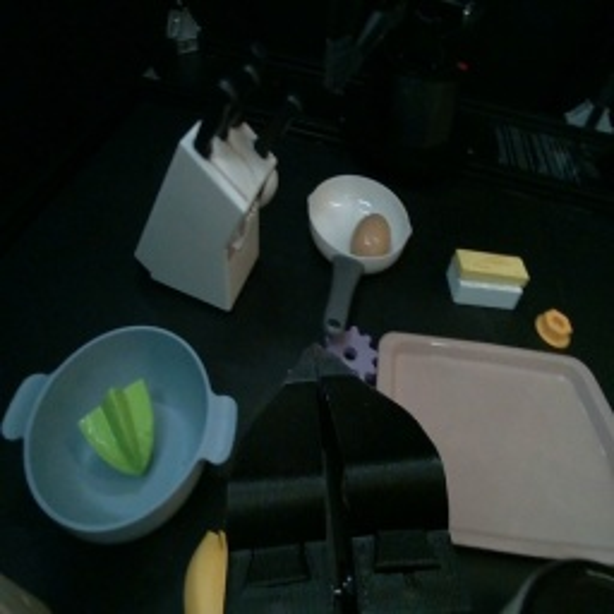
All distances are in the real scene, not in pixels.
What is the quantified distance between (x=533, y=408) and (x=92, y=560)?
1.204 feet

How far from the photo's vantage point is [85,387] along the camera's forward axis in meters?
0.281

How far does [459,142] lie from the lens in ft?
1.788

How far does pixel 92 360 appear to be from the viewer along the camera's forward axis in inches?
11.09

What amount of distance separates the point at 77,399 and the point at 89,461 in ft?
0.117

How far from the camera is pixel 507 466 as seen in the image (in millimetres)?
310

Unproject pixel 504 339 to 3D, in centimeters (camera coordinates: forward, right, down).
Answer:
(38.3, 20.1, 2.3)

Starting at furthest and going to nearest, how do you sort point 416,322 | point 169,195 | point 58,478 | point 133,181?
point 133,181
point 416,322
point 169,195
point 58,478

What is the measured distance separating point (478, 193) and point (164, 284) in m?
0.417

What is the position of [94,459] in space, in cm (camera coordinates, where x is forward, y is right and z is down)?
(27.7, -15.9, 8.3)

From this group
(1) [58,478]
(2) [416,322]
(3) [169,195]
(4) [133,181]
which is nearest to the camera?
(1) [58,478]

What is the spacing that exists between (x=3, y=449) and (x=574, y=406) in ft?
1.583

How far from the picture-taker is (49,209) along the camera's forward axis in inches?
16.79

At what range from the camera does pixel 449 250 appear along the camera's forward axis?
17.67 inches

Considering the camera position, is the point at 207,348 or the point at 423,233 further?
the point at 423,233

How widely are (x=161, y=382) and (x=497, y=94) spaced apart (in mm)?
687

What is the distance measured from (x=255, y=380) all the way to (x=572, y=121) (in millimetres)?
656

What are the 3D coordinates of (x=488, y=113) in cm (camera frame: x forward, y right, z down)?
(64.0, 30.8, -25.2)

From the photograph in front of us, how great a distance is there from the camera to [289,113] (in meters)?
0.299

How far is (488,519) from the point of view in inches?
11.25

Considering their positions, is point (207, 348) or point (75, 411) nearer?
point (75, 411)

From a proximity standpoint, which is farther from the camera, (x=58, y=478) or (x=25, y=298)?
(x=25, y=298)

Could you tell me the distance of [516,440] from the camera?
323 mm
